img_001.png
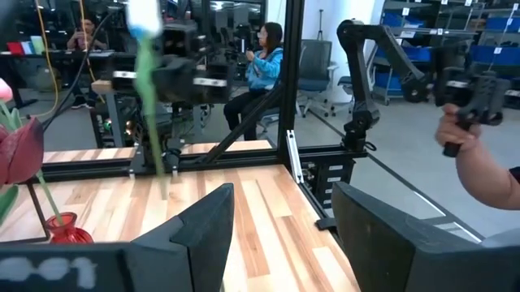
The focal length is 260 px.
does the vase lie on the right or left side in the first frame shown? left
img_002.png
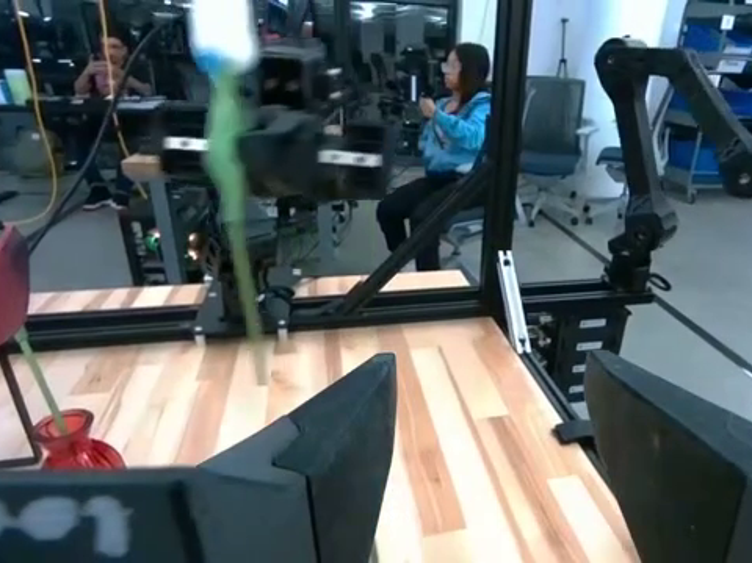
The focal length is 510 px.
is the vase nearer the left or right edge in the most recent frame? left
